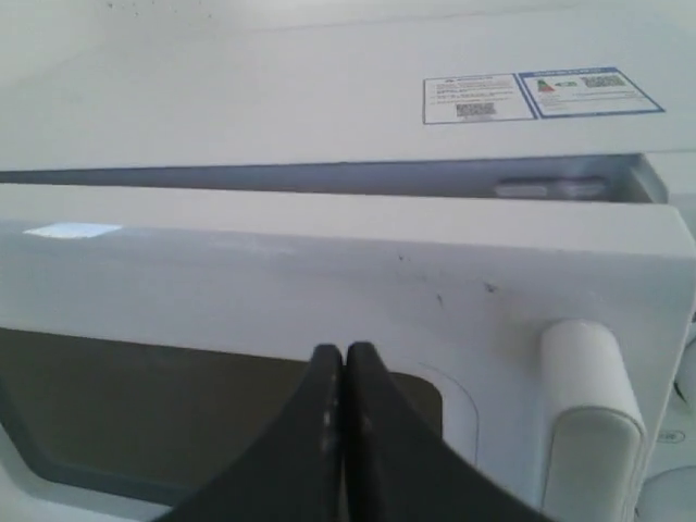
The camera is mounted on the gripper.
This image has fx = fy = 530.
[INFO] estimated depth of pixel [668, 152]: 176 millimetres
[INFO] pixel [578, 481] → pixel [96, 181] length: 200 millimetres
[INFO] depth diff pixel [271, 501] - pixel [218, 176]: -148 millimetres
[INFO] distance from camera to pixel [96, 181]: 220 millimetres
